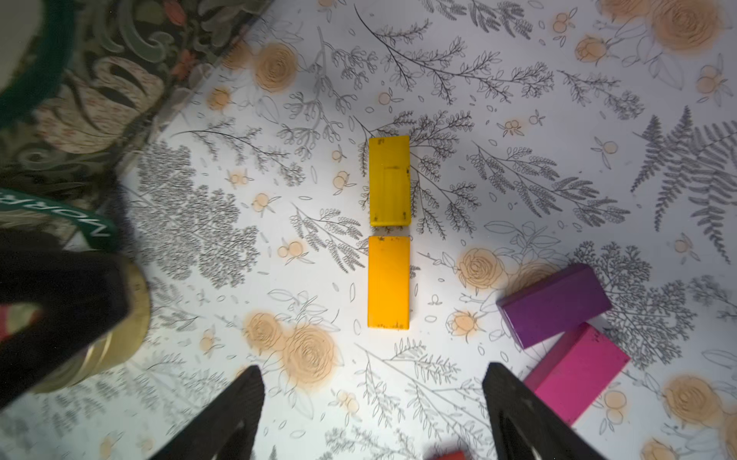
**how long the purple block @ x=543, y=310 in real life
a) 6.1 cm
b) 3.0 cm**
a

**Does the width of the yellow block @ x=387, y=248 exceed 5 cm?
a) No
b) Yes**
a

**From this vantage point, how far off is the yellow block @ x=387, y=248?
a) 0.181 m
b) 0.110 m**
a

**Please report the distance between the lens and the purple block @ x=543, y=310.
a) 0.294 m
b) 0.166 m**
b

